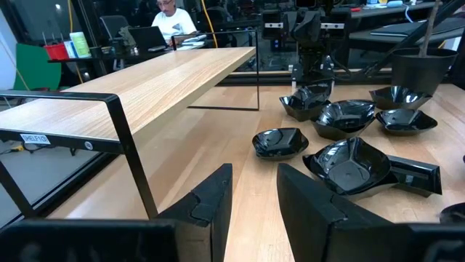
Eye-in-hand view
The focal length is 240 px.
<question>You're trying to reach the smaller rounded dish seen at (278, 143). Move left or right? Tell me briefly.</question>
<answer>Right, that's it.</answer>
<question>Please report the distance between the lens and the smaller rounded dish seen at (278, 143). Report lengths in centimeters. Tell me briefly.</question>
<answer>The smaller rounded dish seen at (278, 143) sits about 38.0 cm away.</answer>
